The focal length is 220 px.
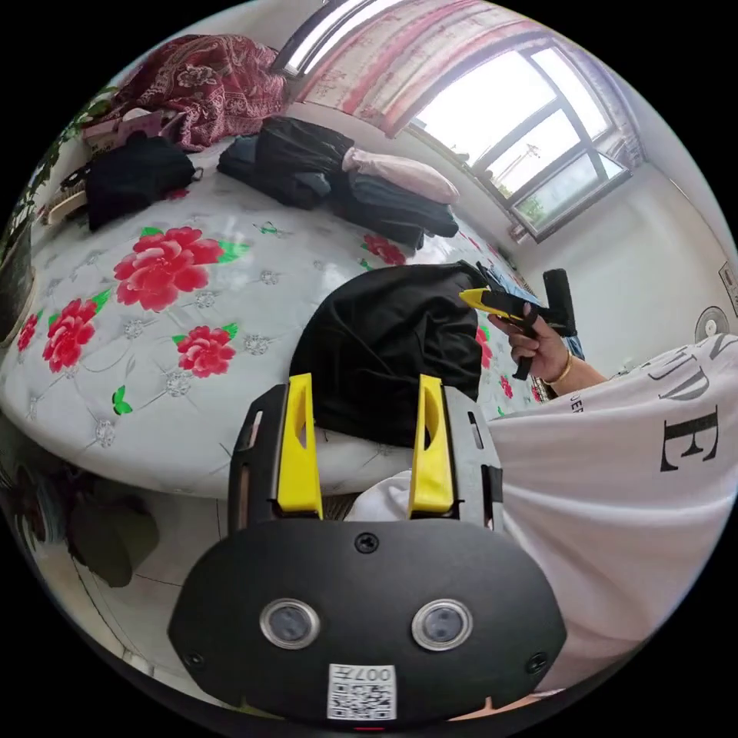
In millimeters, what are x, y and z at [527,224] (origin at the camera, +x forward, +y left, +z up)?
(1402, -1452, 1400)

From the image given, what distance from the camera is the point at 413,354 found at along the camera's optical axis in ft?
1.110

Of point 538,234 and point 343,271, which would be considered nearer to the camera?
point 343,271

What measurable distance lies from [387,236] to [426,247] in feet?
0.654

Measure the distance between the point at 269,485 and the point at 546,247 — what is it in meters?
2.653

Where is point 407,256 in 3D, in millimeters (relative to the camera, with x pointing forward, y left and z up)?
(577, -103, 349)

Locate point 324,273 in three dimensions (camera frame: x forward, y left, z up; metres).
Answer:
(0.374, 0.090, 0.191)

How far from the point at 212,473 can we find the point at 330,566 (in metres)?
0.213

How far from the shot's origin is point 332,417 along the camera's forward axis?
0.809 ft

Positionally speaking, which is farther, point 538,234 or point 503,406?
point 538,234

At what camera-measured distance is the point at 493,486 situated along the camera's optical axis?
0.064m

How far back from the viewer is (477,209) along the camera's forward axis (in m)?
1.458

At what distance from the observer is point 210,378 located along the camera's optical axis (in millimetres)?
207

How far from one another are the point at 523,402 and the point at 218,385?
0.797 meters

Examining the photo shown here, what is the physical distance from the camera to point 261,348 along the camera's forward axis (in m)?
0.259

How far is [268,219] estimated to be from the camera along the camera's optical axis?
35.2 cm

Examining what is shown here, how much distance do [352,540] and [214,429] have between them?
21.7 cm

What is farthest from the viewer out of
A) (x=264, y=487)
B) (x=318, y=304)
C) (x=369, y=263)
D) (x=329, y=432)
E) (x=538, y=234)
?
(x=538, y=234)

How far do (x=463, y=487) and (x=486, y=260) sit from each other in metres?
1.558

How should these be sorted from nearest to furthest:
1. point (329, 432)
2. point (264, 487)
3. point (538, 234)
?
point (264, 487) → point (329, 432) → point (538, 234)

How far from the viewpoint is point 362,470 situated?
261mm

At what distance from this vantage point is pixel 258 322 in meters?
0.269

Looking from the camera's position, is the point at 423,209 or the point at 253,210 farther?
the point at 423,209
